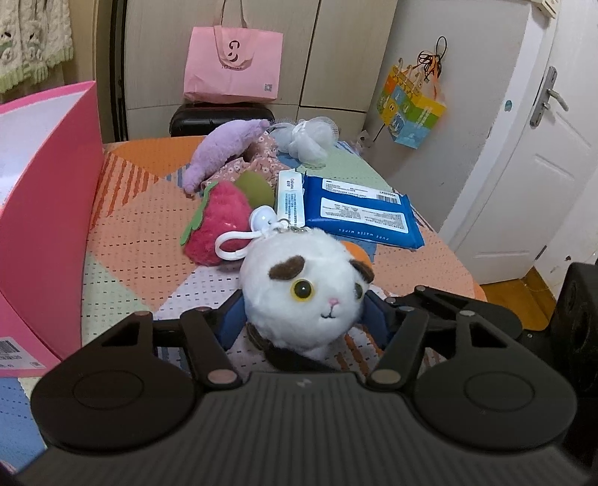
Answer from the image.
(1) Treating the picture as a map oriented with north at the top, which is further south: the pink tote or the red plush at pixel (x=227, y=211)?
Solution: the red plush
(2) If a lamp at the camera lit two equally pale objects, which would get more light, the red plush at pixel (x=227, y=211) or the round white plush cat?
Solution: the round white plush cat
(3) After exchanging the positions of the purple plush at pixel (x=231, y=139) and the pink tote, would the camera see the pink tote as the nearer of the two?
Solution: yes
